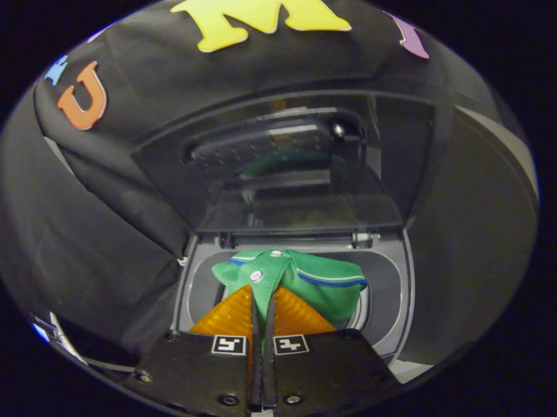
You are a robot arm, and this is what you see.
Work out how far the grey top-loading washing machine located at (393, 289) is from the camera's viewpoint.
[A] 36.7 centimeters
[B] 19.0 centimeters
B
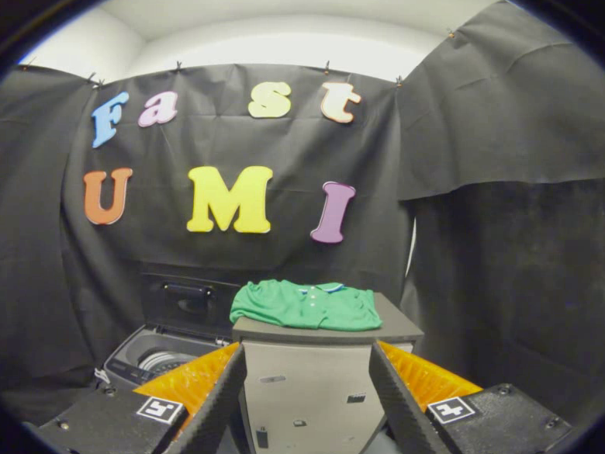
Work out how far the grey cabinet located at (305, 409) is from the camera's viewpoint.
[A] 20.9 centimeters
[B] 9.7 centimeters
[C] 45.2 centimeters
C
